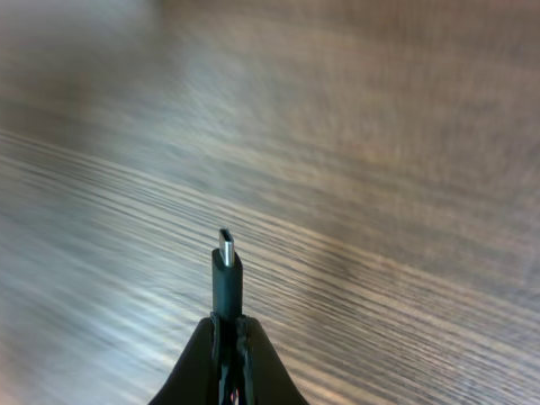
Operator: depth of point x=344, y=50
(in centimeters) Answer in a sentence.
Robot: The estimated depth of point x=344, y=50 from the camera is 12.2 centimeters.
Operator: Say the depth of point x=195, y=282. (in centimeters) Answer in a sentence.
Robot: Point x=195, y=282 sits 14.3 centimeters from the camera.
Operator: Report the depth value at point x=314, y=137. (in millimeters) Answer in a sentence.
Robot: The camera is separated from point x=314, y=137 by 127 millimeters.
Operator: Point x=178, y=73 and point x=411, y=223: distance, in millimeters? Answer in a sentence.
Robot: distance from point x=178, y=73 to point x=411, y=223 is roughly 99 millimeters
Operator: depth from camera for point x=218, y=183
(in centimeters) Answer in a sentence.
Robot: The range from the camera to point x=218, y=183 is 13.7 centimeters.
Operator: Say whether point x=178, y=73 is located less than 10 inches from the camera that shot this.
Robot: yes
